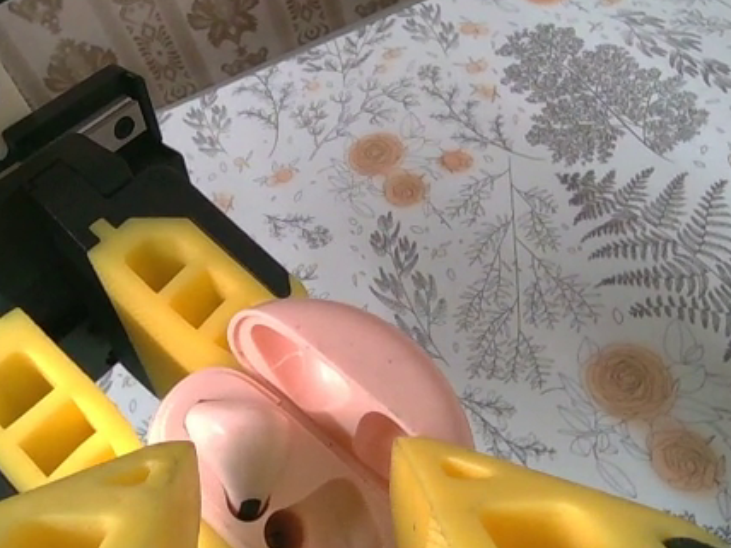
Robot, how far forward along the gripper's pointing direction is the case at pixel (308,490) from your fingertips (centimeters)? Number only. 0.6
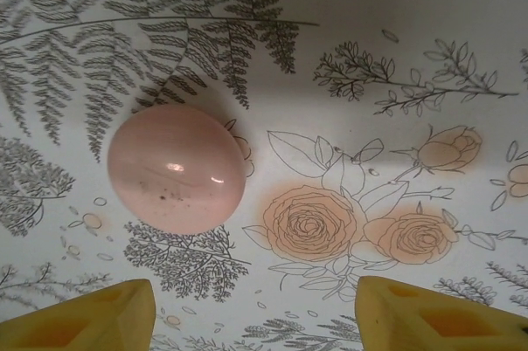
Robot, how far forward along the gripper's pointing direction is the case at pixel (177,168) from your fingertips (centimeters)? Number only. 3.0
